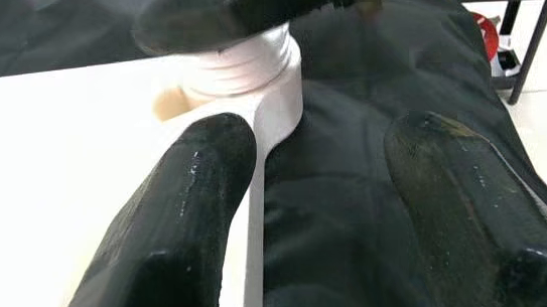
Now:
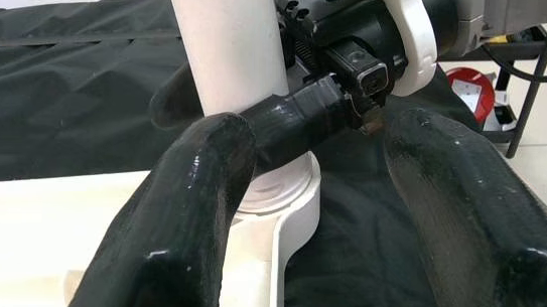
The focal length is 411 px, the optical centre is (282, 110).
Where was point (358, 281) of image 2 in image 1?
[343, 181]
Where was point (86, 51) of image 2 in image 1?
out of view
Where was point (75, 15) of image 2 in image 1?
out of view
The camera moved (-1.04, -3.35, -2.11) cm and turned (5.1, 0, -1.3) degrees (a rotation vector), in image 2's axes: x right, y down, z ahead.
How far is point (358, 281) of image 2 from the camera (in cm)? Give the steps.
In image 1: (343, 181)
Lens distortion: small
Without the rotation = (343, 181) rotated by (-5.1, 0, 1.3) degrees = (342, 221)
Shift in y = 221 - 281 = -60 px
Pixels from centre = 221 - 110 = 111 px
Depth = (focal length · move down - pixels from centre · move ahead) / shift = (411 · (-3.35) - 111 · (-2.11)) / (-60) = (-1376.85 - (-234.21)) / (-60) = -1142.64 / (-60) = 19.0 cm
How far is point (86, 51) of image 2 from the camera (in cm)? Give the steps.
In image 1: out of view, so can't triangulate
Depth by eye ≈ 38.3 cm
